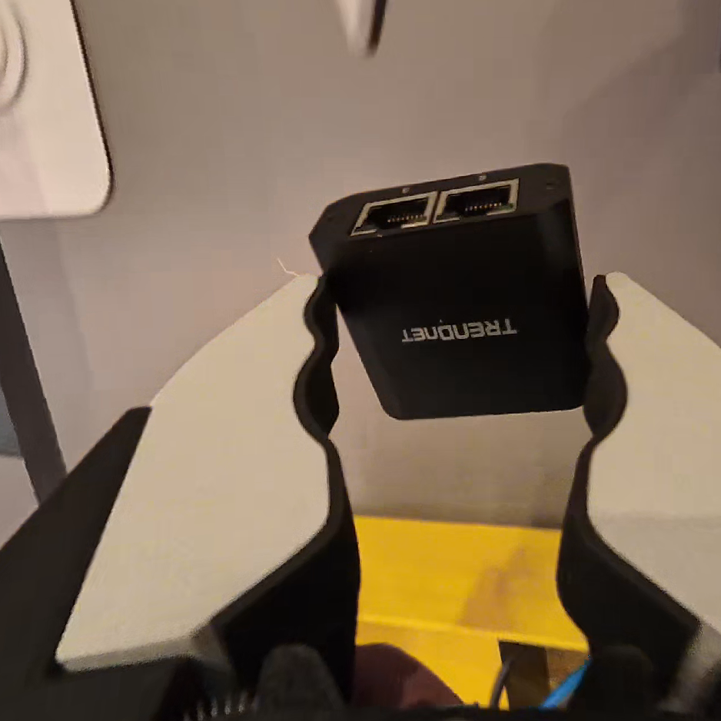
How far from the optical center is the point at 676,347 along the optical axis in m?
0.094

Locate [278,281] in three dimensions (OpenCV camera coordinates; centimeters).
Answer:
(-4.8, -5.1, 40.5)

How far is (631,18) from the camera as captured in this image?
26.1cm

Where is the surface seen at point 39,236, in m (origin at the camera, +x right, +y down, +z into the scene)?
(-0.224, -0.092, 0.485)

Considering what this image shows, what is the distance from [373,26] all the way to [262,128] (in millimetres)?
275

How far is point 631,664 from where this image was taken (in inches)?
2.22

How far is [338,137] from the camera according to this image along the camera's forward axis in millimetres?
350

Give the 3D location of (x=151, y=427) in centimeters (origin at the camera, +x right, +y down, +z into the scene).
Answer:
(-2.8, 0.9, 9.3)

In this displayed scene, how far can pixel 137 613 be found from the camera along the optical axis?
0.228ft

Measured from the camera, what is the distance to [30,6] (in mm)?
413

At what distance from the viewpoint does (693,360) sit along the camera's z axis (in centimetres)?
9.1

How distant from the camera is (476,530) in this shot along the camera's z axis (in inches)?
15.14

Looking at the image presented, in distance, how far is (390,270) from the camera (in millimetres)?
122
